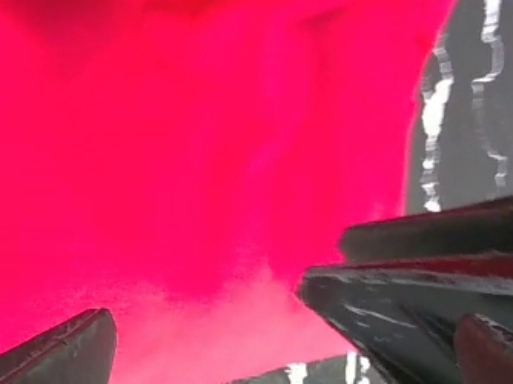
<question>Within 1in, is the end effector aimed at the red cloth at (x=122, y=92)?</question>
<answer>no</answer>
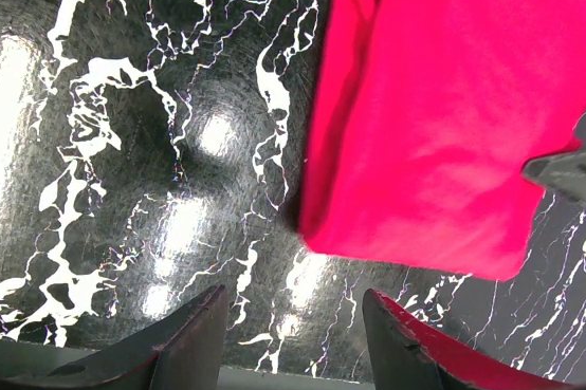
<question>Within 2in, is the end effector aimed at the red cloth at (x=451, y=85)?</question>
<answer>no</answer>
